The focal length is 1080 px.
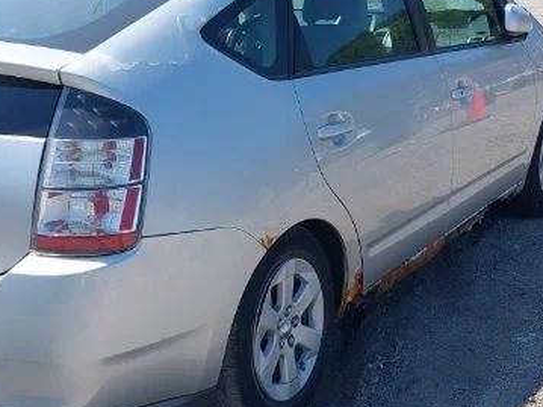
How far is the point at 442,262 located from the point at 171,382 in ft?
8.13

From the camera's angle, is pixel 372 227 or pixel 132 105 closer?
pixel 132 105

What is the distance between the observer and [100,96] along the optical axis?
3054 mm

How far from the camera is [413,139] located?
172 inches

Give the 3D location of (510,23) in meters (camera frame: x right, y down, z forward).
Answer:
(1.18, -0.89, 5.32)

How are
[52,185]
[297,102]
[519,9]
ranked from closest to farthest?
[52,185] < [297,102] < [519,9]

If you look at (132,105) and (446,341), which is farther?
(446,341)

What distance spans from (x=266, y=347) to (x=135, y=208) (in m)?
0.85

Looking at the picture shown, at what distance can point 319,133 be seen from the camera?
3737 millimetres

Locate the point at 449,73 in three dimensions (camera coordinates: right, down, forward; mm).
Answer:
(777, -567, 4701)

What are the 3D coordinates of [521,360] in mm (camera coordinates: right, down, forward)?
(1005, 633, 4362)

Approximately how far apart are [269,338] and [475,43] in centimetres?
210

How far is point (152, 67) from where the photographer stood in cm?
322

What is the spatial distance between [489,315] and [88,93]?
95.7 inches

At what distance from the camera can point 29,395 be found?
3040mm

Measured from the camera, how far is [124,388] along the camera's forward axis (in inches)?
123

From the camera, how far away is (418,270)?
501 centimetres

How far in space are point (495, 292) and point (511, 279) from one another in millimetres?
210

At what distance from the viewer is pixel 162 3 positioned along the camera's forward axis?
351 centimetres

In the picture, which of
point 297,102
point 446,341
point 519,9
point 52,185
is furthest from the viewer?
point 519,9

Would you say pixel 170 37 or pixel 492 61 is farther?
pixel 492 61

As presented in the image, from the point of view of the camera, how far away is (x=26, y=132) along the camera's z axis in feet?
9.93

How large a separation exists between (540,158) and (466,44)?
4.08 feet
